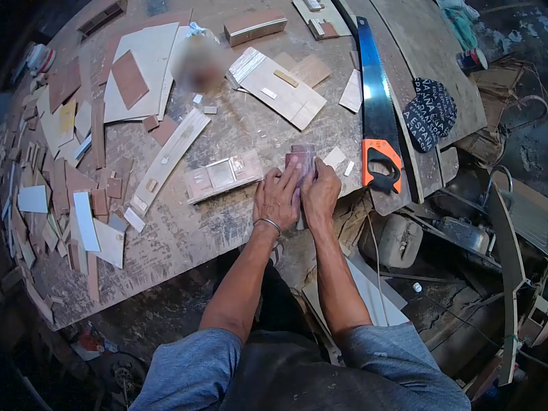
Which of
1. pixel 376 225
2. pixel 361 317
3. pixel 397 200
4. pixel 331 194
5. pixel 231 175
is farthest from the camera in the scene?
pixel 376 225

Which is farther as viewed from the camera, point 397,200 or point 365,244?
point 365,244

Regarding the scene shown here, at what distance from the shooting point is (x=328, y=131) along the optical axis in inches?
19.06

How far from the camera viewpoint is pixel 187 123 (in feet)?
1.38

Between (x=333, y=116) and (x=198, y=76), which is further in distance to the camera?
(x=333, y=116)

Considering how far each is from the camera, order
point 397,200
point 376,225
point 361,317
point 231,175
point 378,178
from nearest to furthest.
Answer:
point 361,317 → point 231,175 → point 378,178 → point 397,200 → point 376,225

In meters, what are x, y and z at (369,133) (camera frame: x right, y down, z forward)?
(0.241, -0.187, 0.479)

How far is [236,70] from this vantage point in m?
0.41

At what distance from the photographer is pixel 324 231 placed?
1.267 feet

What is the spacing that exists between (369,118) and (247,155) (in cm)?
32.2

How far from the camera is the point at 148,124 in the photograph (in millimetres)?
401

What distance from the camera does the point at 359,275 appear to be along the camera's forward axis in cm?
109.4

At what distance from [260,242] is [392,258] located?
0.91 m

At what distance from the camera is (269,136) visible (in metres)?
0.47

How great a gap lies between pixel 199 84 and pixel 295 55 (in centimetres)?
24.9

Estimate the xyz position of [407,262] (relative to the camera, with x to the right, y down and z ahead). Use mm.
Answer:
(775, 330, 1017)

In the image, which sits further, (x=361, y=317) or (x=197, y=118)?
(x=197, y=118)

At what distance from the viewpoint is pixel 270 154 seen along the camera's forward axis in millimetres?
474

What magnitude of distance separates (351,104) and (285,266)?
107.2cm

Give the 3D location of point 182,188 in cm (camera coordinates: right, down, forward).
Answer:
(-21.2, -4.0, 45.3)

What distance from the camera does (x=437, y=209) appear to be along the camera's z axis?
1.01 metres

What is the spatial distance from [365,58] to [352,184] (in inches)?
13.99

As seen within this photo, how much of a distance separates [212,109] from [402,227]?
106.0 centimetres
